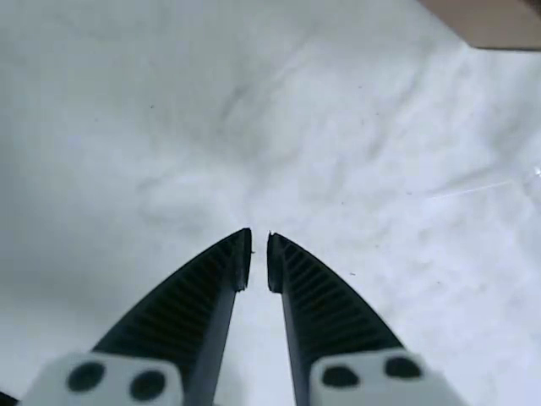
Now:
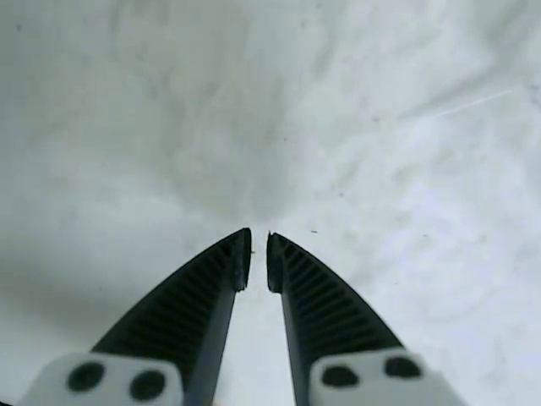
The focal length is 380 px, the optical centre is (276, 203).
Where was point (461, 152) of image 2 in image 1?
[469, 221]
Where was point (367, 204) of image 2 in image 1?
[395, 254]
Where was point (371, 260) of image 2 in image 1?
[394, 299]
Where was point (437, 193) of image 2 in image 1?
[449, 250]
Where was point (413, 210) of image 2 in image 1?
[430, 261]
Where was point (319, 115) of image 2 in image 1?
[366, 185]
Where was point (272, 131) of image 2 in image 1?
[329, 194]
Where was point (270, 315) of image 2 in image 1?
hidden
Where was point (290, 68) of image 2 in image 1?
[349, 151]
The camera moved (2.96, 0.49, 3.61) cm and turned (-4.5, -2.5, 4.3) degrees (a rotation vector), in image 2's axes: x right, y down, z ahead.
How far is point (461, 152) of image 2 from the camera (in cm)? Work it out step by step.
Match in image 1: (469, 221)
Lens distortion: small
Corrected for the turn = (469, 221) rotated by (4.5, 2.5, -4.3) degrees = (490, 176)
Shift in x = 490 - 461 = 29 px
Pixels from centre = 490 - 276 = 214 px
Depth = (focal length · move right - pixels from centre · move ahead) / shift = (380 · 2.96 - 214 · 3.61) / 29 = (1124.8 - 772.54) / 29 = 352.26 / 29 = 12.1 cm
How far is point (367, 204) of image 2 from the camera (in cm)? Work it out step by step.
Match in image 1: (395, 254)
Lens distortion: small
Corrected for the turn = (395, 254) rotated by (4.5, 2.5, -4.3) degrees = (415, 215)
Shift in x = 415 - 367 = 48 px
Pixels from centre = 415 - 276 = 139 px
Depth = (focal length · move right - pixels from centre · move ahead) / shift = (380 · 2.96 - 139 · 3.61) / 48 = (1124.8 - 501.79) / 48 = 623.01 / 48 = 13.0 cm
